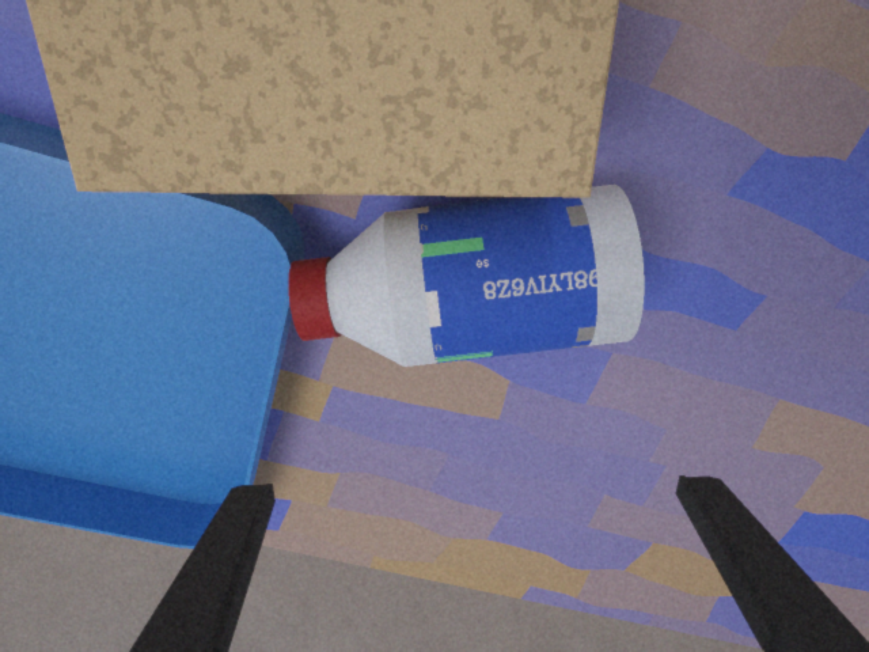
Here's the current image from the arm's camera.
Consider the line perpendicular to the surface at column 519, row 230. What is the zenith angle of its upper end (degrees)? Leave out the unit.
55
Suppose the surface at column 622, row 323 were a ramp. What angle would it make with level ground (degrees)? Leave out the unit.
21
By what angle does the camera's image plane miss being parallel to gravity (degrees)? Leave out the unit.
62
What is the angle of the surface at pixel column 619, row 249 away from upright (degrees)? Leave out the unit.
56
